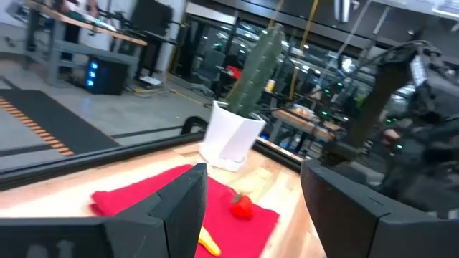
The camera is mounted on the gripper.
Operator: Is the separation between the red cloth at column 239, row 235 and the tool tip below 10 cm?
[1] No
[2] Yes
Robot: 1
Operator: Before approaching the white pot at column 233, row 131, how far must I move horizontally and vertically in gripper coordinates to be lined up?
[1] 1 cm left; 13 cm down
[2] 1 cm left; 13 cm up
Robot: 1
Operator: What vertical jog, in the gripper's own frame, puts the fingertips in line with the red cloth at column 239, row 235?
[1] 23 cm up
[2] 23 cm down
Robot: 2
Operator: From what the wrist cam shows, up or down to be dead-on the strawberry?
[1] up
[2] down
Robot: 2
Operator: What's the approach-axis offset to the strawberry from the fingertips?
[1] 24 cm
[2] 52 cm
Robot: 1
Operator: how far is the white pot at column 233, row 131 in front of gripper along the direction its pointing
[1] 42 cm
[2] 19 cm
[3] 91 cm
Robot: 1
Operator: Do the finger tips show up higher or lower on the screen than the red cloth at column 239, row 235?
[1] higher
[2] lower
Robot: 1
